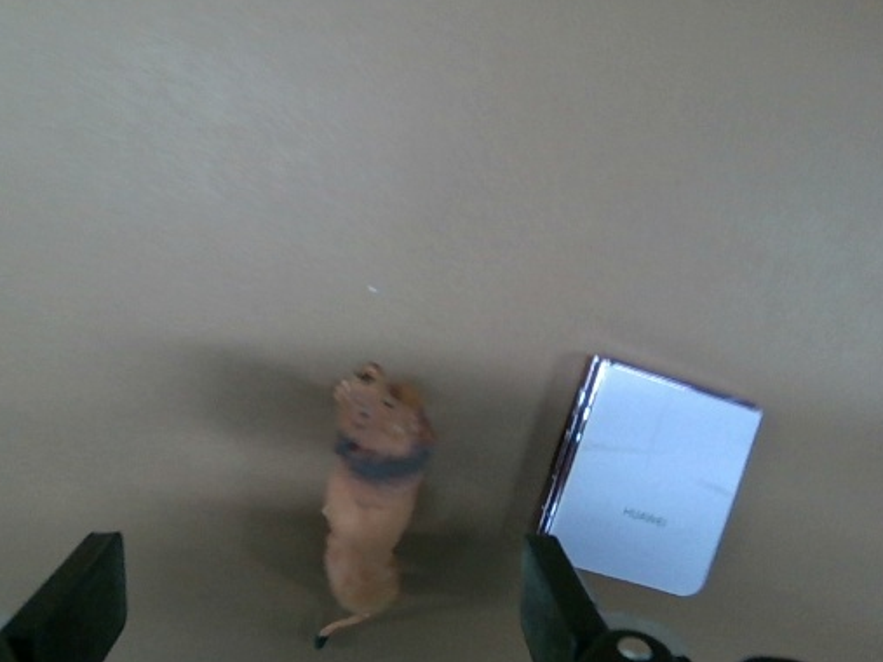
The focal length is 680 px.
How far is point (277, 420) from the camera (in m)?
0.274
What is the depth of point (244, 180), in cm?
26.1
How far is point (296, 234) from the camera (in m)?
0.265
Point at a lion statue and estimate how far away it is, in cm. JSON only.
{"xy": [373, 504], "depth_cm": 24.9}
